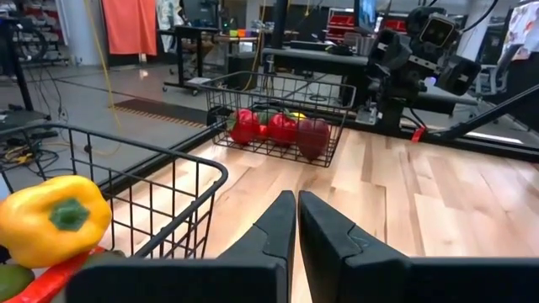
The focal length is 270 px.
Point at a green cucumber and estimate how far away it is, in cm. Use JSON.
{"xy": [18, 277], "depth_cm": 20.9}
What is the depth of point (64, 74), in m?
4.667
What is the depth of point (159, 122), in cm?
308.5
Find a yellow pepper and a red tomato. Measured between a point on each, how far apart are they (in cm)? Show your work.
Yellow pepper: pixel (55, 214), depth ≈ 21.9 cm
Red tomato: pixel (242, 122), depth ≈ 54.0 cm
Gap in the image plane ≈ 16.2 cm
Depth gap = 54.0 - 21.9 = 32.1 cm
Total distance = √(gap in the image plane² + depth gap²) = √(16.2² + 32.1²) = 36.0 cm
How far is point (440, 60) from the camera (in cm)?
49.7
